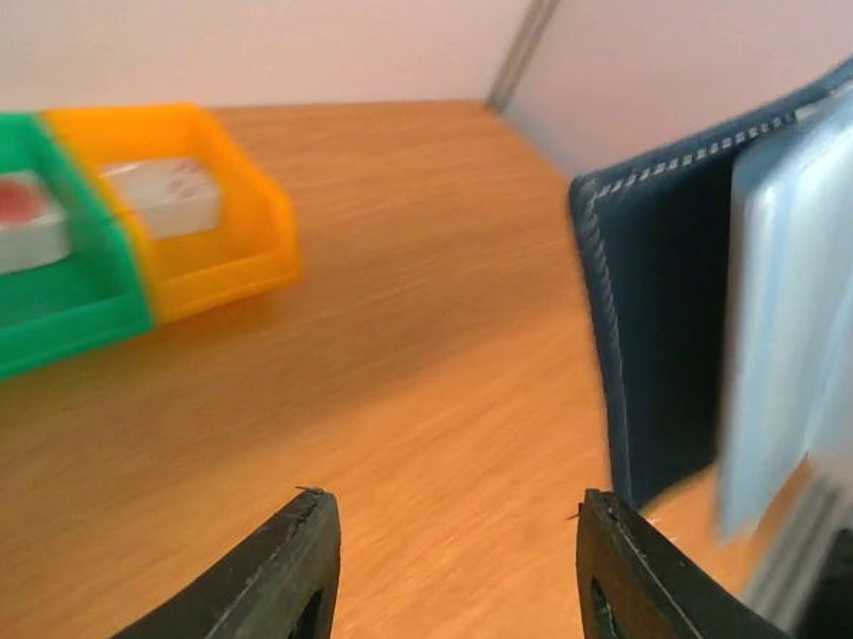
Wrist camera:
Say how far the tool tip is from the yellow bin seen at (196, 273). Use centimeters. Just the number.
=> 36.2
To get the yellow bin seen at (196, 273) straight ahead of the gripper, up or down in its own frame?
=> down
